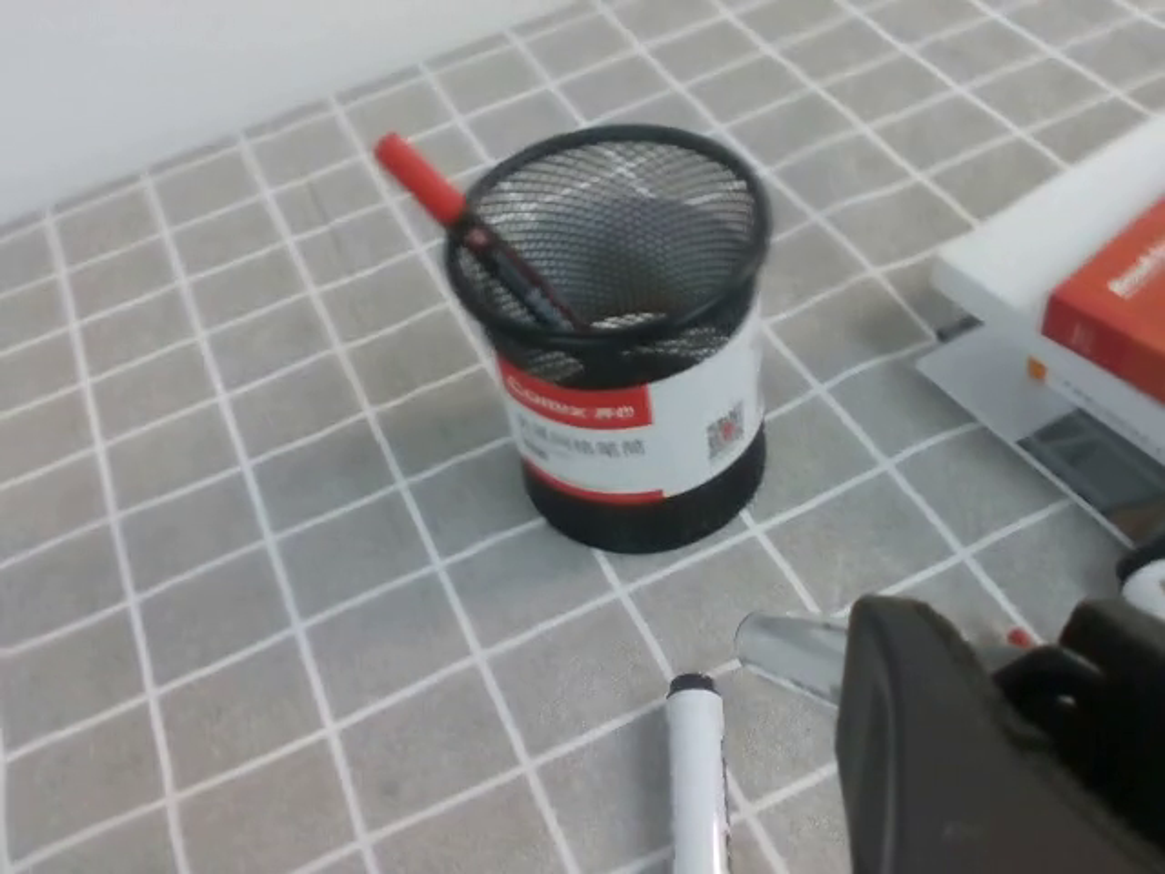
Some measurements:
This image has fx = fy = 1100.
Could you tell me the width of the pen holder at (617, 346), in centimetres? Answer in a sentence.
From the image, the width of the pen holder at (617, 346) is estimated at 7.5cm.
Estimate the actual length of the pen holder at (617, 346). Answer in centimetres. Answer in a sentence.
Judging from the image, the pen holder at (617, 346) is about 13.0cm long.
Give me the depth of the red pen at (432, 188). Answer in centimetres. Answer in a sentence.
The camera sees the red pen at (432, 188) at a depth of 29.2cm.
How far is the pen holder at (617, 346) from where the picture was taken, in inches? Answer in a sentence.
The distance from the camera to the pen holder at (617, 346) is 11.2in.
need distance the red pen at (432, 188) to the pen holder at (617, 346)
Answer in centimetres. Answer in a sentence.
The red pen at (432, 188) and the pen holder at (617, 346) are 6.5cm apart.
